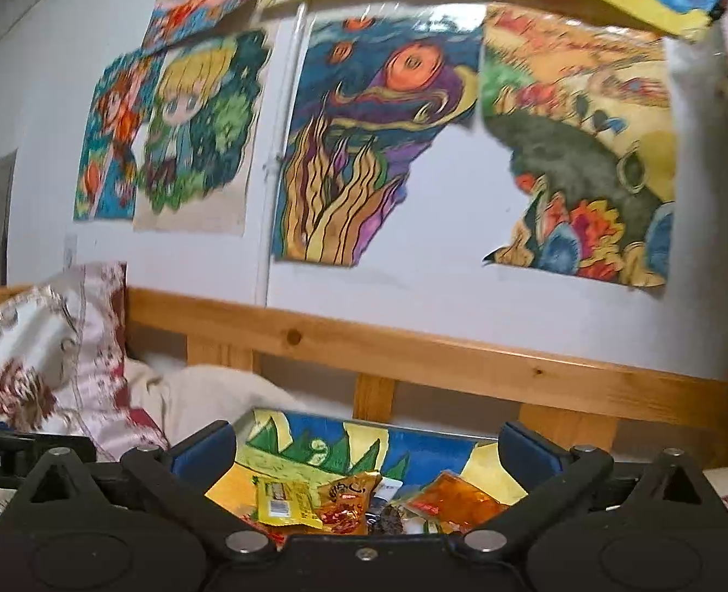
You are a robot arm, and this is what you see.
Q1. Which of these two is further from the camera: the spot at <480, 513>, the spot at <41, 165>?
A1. spot at <41, 165>

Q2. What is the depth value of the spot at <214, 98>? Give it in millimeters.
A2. 590

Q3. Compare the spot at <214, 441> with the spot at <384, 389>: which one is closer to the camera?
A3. spot at <214, 441>

